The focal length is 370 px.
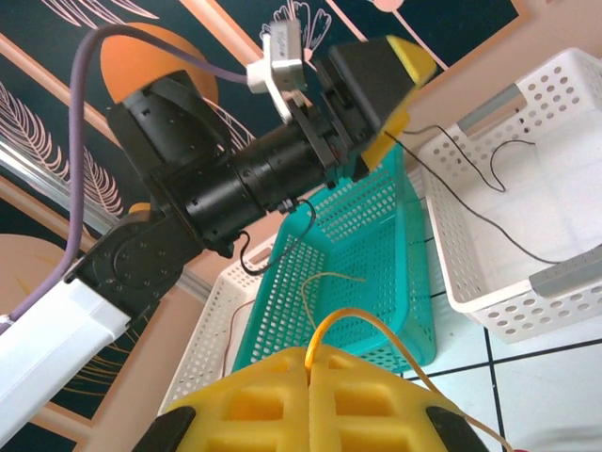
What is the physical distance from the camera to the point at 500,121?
1.567ft

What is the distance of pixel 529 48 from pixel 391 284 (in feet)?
1.274

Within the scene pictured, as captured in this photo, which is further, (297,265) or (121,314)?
(297,265)

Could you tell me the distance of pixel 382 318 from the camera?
48.5cm

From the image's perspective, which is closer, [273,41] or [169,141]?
[169,141]

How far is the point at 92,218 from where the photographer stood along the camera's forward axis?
93.3 centimetres

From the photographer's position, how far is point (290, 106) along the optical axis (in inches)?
10.26

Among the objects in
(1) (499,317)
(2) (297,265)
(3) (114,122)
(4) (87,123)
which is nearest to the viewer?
(3) (114,122)

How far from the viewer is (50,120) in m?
0.790

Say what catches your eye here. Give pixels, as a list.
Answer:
- yellow-tan cable (350, 312)

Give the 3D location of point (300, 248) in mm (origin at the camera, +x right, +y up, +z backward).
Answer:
(0, -32, -657)

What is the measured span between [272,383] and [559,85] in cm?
52.5

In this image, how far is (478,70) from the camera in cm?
55.5

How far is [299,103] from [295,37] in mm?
66

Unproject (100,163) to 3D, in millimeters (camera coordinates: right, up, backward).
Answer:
(-460, 153, -847)

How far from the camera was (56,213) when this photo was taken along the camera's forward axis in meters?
0.897

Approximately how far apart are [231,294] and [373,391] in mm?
800

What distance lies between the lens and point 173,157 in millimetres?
263
